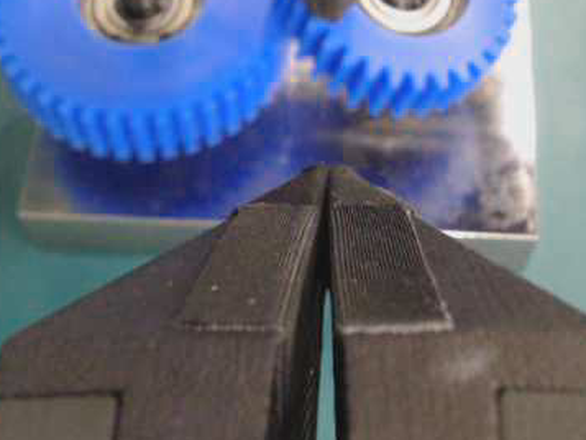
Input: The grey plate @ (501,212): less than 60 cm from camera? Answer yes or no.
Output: Yes
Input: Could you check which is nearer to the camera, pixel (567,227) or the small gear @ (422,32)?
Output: The small gear @ (422,32)
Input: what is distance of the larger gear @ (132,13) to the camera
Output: 25.9 cm
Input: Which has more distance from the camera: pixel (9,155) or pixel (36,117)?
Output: Pixel (9,155)
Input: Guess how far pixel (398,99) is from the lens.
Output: 23.6 cm
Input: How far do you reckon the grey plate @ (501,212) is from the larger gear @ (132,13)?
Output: 10.8 cm
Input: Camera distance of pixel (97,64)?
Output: 25.1 cm
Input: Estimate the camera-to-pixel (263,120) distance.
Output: 29.2 cm
